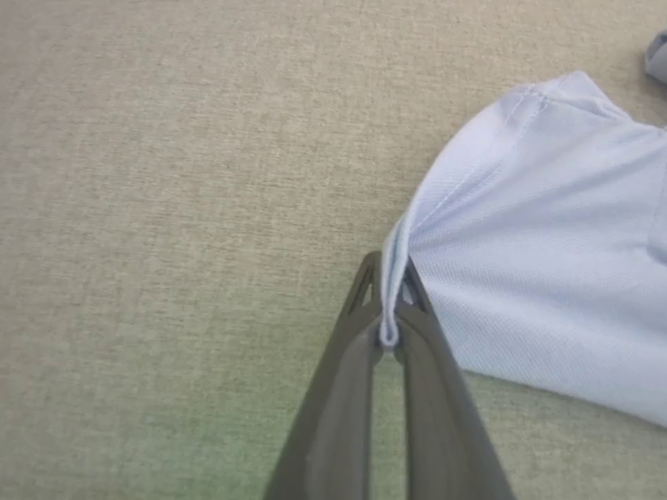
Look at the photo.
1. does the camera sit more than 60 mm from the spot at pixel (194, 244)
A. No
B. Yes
B
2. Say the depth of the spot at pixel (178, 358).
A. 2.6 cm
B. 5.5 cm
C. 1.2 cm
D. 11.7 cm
D
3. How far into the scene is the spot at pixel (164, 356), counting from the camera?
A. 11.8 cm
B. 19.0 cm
A
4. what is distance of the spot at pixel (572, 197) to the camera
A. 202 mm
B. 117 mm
B
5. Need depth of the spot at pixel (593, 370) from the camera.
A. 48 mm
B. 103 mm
B
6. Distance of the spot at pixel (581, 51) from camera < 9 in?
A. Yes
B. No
A
